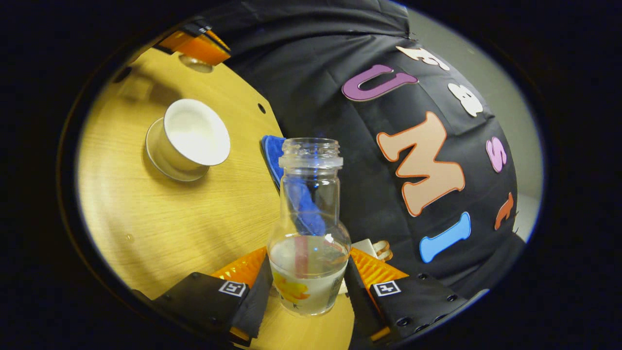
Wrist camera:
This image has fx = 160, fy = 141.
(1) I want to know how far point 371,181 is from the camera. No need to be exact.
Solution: The range from the camera to point 371,181 is 53 cm.
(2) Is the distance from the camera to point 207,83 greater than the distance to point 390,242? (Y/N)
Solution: N
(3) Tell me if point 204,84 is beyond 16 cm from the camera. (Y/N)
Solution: Y
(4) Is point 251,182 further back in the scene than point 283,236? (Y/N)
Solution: Y
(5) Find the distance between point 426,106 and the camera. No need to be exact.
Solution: Point 426,106 appears at a camera distance of 47 cm.
